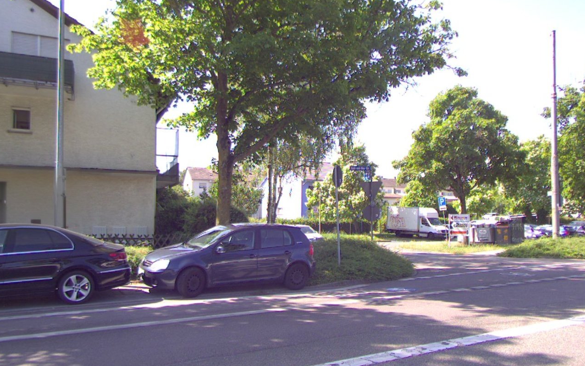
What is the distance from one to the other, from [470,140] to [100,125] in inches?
830

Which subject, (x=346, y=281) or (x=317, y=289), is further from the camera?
(x=346, y=281)

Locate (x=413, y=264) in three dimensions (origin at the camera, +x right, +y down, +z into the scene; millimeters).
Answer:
(3832, 2502, 14328)

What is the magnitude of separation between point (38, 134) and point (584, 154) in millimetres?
24674

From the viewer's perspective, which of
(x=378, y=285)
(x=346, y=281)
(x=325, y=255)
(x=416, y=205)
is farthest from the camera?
(x=416, y=205)

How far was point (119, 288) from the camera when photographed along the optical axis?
9.47m

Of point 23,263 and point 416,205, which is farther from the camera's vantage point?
point 416,205

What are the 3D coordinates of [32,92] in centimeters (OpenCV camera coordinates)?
(-967, -322, 1669)

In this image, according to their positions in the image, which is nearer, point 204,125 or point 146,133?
point 204,125

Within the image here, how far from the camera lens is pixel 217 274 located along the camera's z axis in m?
9.62

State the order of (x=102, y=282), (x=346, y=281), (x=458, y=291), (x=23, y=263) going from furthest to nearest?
1. (x=346, y=281)
2. (x=458, y=291)
3. (x=102, y=282)
4. (x=23, y=263)

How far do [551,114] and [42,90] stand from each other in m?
23.2

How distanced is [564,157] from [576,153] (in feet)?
1.95

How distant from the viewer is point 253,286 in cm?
1019

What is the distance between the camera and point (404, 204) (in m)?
47.3

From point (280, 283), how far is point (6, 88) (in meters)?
12.7

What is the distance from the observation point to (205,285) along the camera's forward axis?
32.6 ft

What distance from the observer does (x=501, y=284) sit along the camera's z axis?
10338mm

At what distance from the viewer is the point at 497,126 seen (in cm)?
2745

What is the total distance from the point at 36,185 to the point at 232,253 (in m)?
10.9

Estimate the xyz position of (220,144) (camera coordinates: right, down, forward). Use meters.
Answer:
(-2.11, -1.08, 13.21)

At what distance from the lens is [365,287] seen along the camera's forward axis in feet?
33.6

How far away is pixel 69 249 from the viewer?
8272 millimetres
